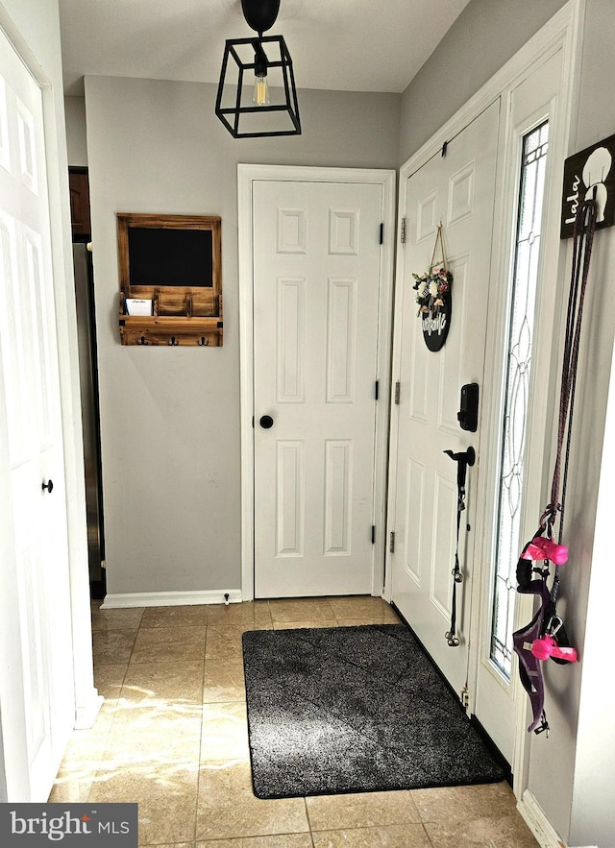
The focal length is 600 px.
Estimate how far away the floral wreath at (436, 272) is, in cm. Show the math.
Edge pixels: (441, 224), (419, 316)
Real size ≈ 39.1 cm
Size in pixels = √((441 - 419)² + (316 - 224)²) = 95 px
Distance from the camera = focal length × real size / size in pixels = 600 × 39.1 / 95 = 246.9 cm
